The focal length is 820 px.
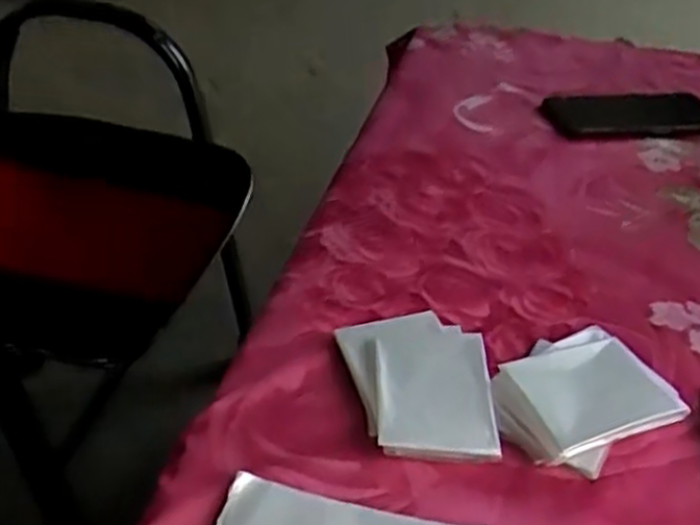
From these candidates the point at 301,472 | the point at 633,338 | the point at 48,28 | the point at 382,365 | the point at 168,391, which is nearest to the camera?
the point at 301,472

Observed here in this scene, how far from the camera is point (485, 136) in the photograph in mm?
705

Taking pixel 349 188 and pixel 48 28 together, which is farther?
pixel 48 28

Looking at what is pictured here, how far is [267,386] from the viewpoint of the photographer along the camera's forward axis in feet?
1.522

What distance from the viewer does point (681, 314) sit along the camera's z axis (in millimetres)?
527

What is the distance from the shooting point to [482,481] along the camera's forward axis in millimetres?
415

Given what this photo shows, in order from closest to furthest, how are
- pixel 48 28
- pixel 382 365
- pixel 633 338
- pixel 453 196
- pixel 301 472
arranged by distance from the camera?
pixel 301 472
pixel 382 365
pixel 633 338
pixel 453 196
pixel 48 28

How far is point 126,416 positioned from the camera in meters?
1.284

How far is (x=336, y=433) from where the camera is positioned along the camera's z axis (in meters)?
0.438

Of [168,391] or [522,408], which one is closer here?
[522,408]

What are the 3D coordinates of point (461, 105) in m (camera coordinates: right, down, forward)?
(0.103, -0.145, 0.750)

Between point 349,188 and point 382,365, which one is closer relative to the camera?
point 382,365

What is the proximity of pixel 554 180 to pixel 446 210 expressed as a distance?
10.3 centimetres

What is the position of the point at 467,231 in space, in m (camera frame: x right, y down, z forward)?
(0.085, -0.022, 0.592)

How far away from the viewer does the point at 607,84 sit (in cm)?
82.3

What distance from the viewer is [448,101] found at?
0.755 m

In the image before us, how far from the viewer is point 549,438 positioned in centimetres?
41.7

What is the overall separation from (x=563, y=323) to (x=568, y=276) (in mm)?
53

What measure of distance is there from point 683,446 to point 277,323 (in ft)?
0.805

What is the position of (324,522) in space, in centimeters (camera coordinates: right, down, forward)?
(-1.2, 12.3, 38.5)

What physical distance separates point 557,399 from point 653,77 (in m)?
0.527

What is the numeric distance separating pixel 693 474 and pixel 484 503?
11.4 centimetres

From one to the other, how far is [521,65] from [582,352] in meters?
0.430
